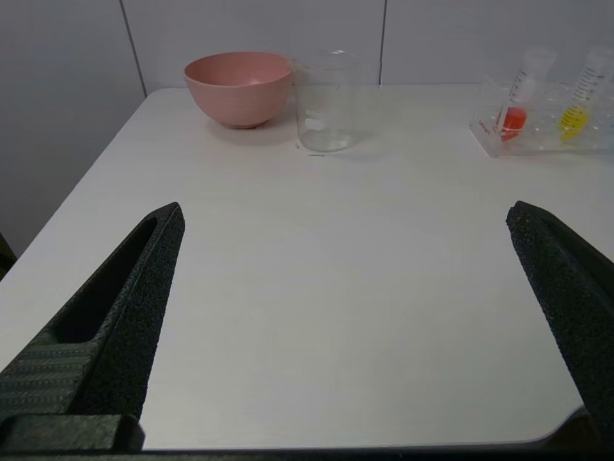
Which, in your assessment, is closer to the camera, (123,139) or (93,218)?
(93,218)

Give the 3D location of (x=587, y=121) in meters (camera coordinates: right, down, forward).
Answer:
(0.333, -0.129, 0.476)

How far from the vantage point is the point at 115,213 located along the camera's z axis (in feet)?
1.419

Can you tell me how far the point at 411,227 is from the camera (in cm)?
40.0

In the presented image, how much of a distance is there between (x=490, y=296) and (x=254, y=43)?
0.540 metres

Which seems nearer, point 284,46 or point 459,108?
point 459,108

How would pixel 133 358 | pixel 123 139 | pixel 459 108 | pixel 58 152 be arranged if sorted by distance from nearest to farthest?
pixel 133 358 → pixel 123 139 → pixel 459 108 → pixel 58 152

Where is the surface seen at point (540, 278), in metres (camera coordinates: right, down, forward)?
(0.060, 0.012, 0.104)

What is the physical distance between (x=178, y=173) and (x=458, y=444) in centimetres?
39.6

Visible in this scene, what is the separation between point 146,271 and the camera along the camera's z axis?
9.4 centimetres

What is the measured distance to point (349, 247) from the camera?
38.1 cm

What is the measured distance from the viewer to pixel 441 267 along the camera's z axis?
14.05 inches

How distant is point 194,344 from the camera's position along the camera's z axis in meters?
0.306

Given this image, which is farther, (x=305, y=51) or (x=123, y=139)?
(x=305, y=51)

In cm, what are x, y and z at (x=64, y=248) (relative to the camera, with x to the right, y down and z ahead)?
(-22.8, 1.7, 39.3)

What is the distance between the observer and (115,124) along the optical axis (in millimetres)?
762

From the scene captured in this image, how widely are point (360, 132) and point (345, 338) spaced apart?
329mm

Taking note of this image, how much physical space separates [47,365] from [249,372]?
0.230 m

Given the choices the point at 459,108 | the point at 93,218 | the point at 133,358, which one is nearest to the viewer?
the point at 133,358

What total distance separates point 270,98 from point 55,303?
0.339 m

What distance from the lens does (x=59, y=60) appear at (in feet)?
2.242

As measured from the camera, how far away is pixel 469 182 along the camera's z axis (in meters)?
0.458

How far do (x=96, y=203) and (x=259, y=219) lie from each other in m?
0.182
